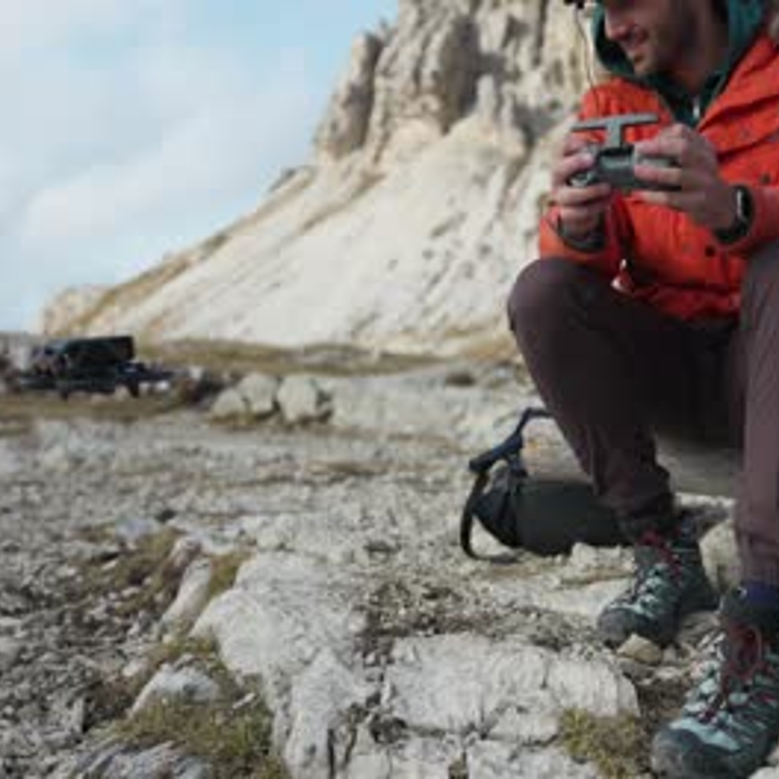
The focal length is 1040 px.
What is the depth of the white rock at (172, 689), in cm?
342.2
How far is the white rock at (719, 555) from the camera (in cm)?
409.8
